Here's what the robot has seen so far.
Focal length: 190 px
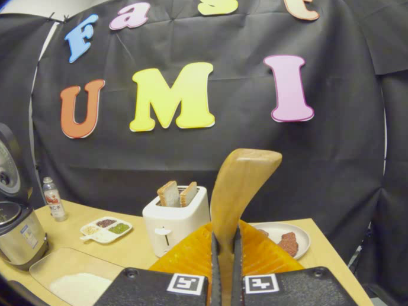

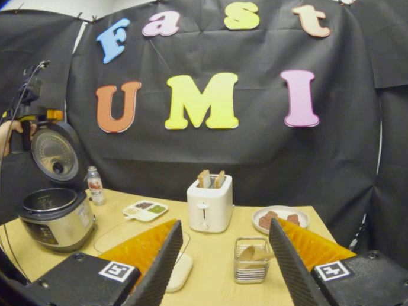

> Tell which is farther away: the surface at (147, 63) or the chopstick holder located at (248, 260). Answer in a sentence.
That's the surface at (147, 63).
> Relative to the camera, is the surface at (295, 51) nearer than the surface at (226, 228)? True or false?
false
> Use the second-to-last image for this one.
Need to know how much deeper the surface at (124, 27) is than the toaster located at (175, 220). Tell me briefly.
About 32cm further away.
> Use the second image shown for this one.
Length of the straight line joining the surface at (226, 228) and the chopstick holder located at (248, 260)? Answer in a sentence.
That's roughly 26cm.
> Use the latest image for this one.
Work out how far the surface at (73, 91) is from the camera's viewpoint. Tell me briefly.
Somewhere near 94cm.
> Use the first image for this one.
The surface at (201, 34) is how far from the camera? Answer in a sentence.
I'd say 65cm.
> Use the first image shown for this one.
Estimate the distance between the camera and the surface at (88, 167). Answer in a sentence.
I'd estimate 76cm.
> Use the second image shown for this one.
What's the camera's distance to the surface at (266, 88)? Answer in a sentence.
The camera is 78cm from the surface at (266, 88).
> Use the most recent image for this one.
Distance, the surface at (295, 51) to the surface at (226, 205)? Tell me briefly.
approx 84cm
